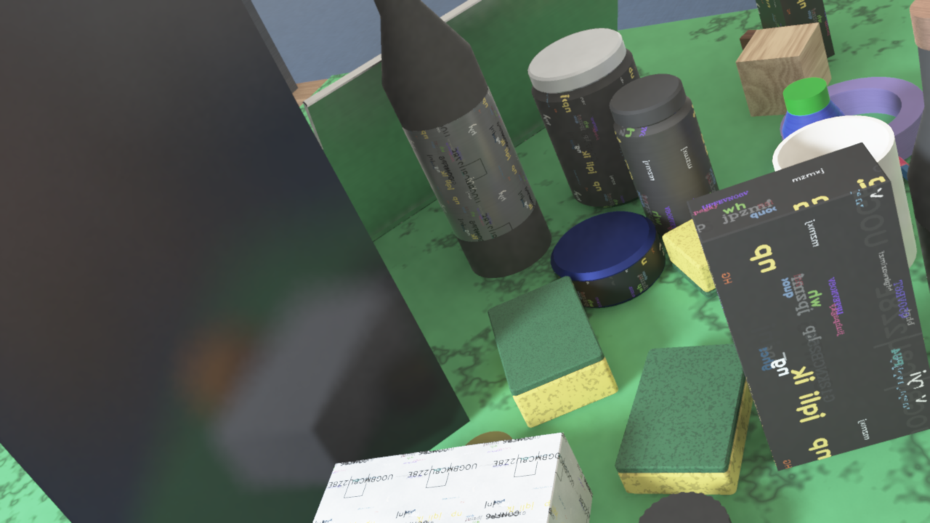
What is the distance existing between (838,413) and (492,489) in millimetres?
198

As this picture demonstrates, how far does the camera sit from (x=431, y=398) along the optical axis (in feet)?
2.34

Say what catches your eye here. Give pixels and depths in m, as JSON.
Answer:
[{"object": "box", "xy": [819, 304], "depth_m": 0.526}]

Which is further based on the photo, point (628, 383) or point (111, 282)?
point (628, 383)

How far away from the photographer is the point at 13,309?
1.847 feet

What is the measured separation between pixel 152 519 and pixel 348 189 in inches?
14.91

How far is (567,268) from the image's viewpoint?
0.78m

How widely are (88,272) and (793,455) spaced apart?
413 millimetres

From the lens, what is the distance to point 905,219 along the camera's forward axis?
669mm

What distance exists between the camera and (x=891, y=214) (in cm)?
49.7

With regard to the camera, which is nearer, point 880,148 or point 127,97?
point 127,97

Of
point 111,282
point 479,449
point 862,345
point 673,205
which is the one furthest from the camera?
point 673,205

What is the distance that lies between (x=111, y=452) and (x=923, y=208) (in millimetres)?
479

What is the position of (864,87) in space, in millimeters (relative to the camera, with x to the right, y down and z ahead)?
(327, -142, 837)

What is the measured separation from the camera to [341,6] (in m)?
4.32

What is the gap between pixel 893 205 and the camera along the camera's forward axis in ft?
1.62

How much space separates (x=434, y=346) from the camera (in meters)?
0.83

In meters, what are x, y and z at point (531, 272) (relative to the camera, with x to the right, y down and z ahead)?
(0.056, 0.009, 0.856)
